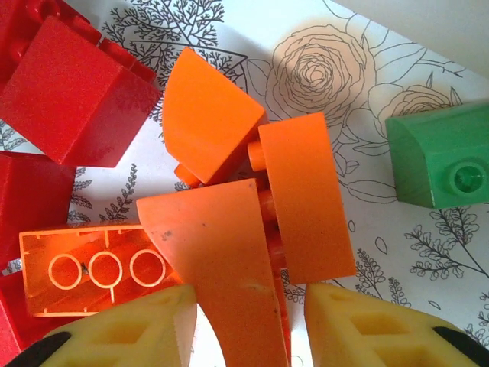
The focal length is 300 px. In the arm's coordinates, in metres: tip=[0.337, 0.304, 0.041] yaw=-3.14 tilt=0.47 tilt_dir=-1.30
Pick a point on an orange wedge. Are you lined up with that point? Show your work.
Orange wedge: pixel (218, 260)
Spot straight below the gripper: (250, 296)
Error right in the picture ≈ -0.009 m
Error up in the picture ≈ 0.012 m
Picture right, in the arm's axes = (cos(yaw), sin(yaw)) = (cos(-3.14), sin(-3.14)) = (-1.000, -0.002)
Picture up, in the arm's axes = (-sin(yaw), cos(yaw)) = (0.002, -1.000)
Move = error right × picture right + error up × picture up = -0.009 × (-1.000, -0.002) + 0.012 × (0.002, -1.000) = (0.009, -0.012) m
Goal = tip + move = (0.337, 0.304) + (0.009, -0.012) = (0.346, 0.292) m
Distance to move = √(0.009² + (-0.012)²) = 0.015 m
Lined up (within 0.02 m)? 0.015 < 0.02, so yes
